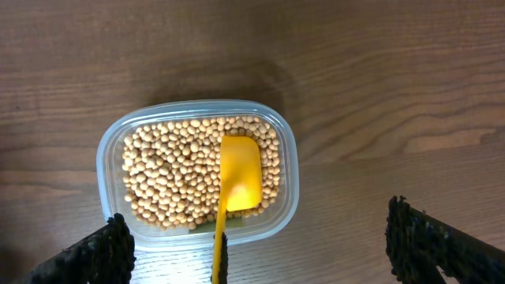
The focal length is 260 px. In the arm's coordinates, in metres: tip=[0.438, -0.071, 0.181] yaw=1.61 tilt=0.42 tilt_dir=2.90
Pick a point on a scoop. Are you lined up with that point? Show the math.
Scoop: at (241, 196)
Spot straight below the gripper: (233, 180)
Offset right in the image ~ 0.007 m
Offset up in the image ~ -0.012 m
Image right, in the arm's axes = (cos(yaw), sin(yaw)) = (cos(1.61), sin(1.61)) = (-0.039, 0.999)
Image up, in the arm's axes = (-sin(yaw), cos(yaw)) = (-0.999, -0.039)
Move = offset right * image right + offset up * image up = 0.007 * (-0.039, 0.999) + (-0.012) * (-0.999, -0.039) = (0.012, 0.007) m
Goal = tip + move = (0.438, -0.071) + (0.012, 0.007) = (0.450, -0.064) m
Distance to move = sqrt(0.012**2 + 0.007**2) = 0.014 m
Lined up (within 0.02 m)? 0.014 < 0.02, so yes
